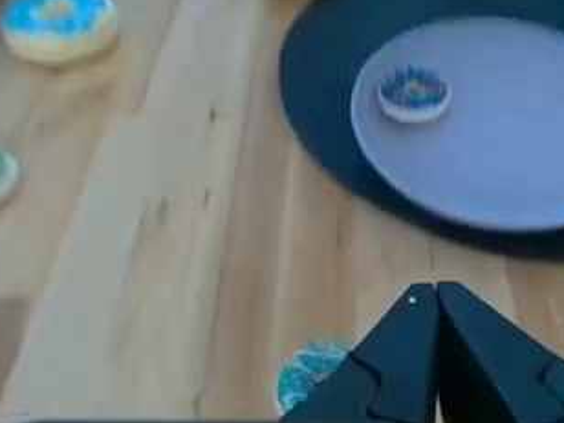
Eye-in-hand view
What's the distance to the surface at x=68, y=65 from the camera position? 19.5 in
How far from the camera would you say the surface at x=334, y=317 is? 12.8 in
Is distance camera to the surface at x=167, y=99 smaller than 10 in? no
Where along the depth axis is the surface at x=118, y=394, counting from the camera? 12.3 in
What's the camera depth reading for the surface at x=264, y=198? 15.1 in
